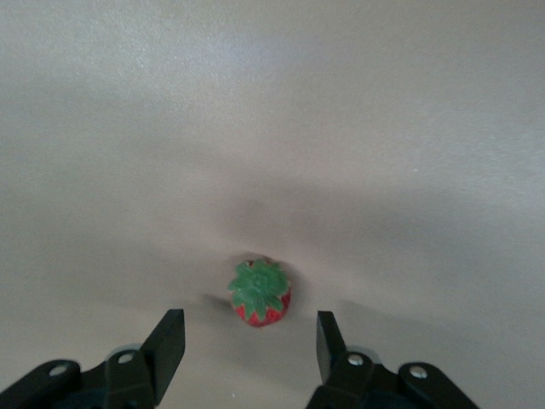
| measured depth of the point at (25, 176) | 0.170 metres. |
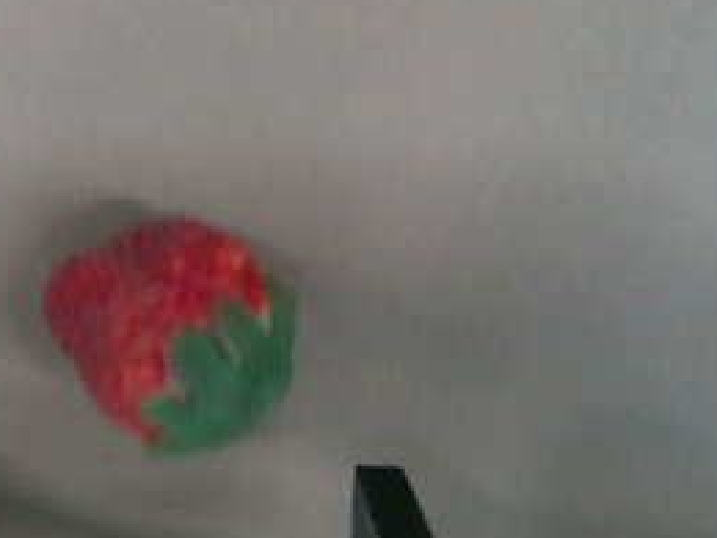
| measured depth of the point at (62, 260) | 0.168 metres. |
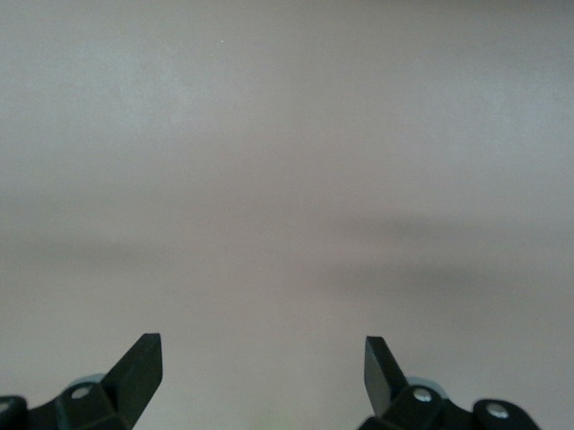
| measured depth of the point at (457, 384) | 0.612 metres. |
